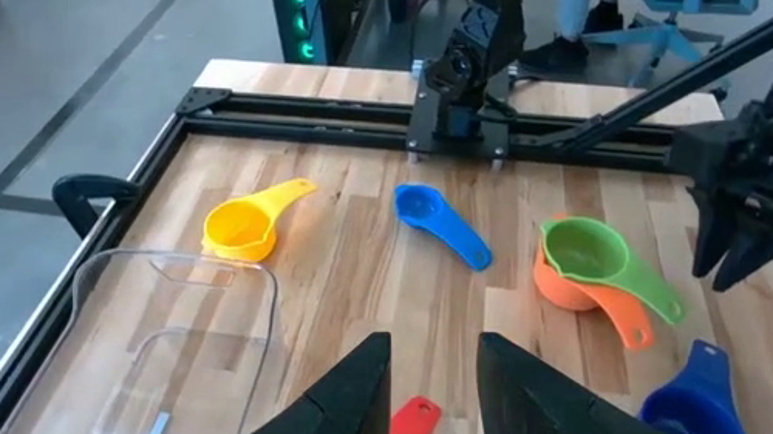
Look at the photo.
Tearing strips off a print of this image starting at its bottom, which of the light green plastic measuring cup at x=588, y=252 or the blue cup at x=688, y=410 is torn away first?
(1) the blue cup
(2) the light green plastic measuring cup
1
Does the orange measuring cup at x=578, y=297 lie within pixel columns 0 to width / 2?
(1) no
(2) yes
1
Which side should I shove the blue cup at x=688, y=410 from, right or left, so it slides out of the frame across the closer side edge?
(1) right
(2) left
2
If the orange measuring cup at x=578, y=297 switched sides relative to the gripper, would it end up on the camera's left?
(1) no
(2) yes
2
